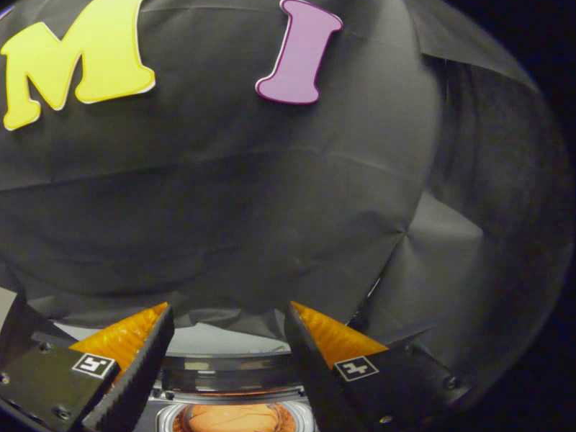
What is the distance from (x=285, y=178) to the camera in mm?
528

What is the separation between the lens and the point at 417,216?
0.516 meters

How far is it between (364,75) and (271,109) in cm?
22.5

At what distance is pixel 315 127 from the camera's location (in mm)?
459

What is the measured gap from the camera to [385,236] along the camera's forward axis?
559 millimetres

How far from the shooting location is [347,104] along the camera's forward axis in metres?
0.422

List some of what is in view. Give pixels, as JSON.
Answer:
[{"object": "washing machine", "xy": [230, 388]}]

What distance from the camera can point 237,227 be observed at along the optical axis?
597mm

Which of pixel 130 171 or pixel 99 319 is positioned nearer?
pixel 130 171

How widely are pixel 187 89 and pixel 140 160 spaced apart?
186 millimetres

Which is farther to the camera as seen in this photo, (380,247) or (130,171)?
(380,247)

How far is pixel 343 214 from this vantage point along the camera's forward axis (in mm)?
567

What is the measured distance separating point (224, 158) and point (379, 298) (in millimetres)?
602

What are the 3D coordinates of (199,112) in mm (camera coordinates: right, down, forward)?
(-149, -218, 359)

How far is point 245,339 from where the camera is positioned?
997 mm

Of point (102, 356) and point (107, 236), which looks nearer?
point (102, 356)

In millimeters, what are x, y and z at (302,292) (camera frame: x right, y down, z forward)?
(62, 305, 774)

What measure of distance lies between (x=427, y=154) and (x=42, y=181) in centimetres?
86.9
